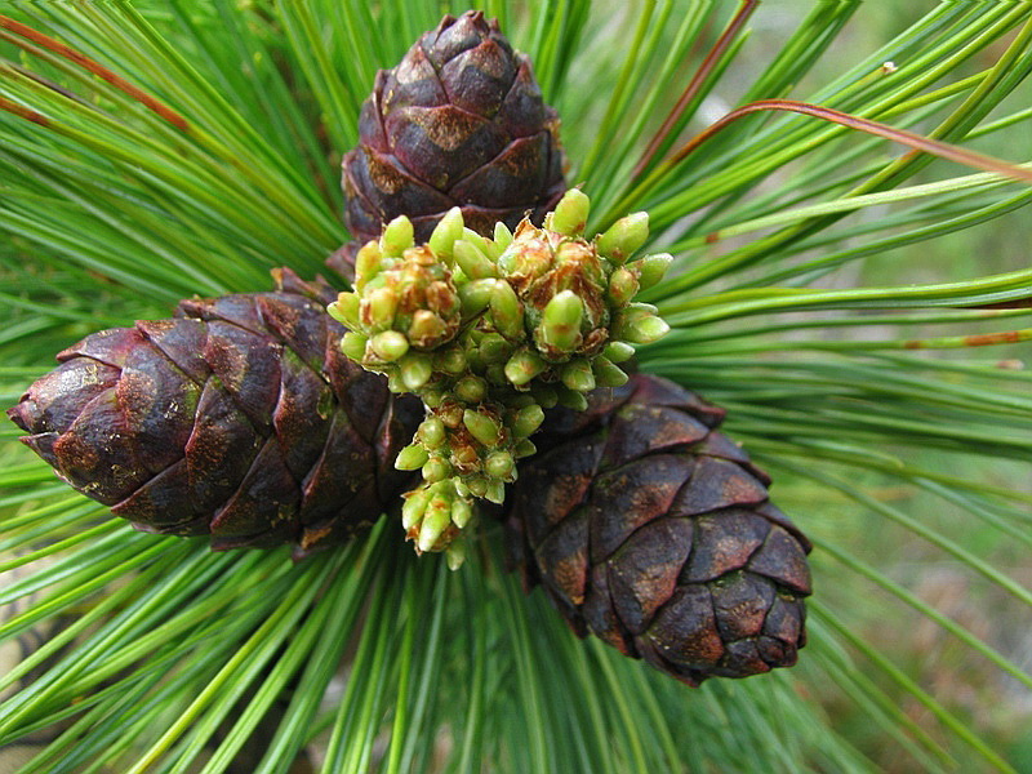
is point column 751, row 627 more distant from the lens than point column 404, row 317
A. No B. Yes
B.
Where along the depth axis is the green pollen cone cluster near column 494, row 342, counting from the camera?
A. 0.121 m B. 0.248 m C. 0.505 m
A.
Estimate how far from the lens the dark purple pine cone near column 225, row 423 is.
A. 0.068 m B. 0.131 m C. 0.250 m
B.
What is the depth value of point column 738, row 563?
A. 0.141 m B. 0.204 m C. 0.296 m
A.
